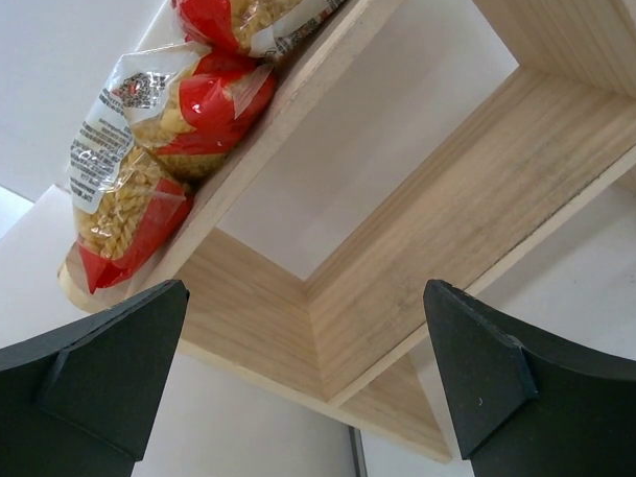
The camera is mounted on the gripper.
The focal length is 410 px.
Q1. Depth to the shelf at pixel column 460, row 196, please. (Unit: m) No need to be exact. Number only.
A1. 0.41

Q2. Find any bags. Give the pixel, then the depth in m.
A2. column 125, row 186, 0.26 m

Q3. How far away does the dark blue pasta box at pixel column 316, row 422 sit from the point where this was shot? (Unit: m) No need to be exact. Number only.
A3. Not in this picture.

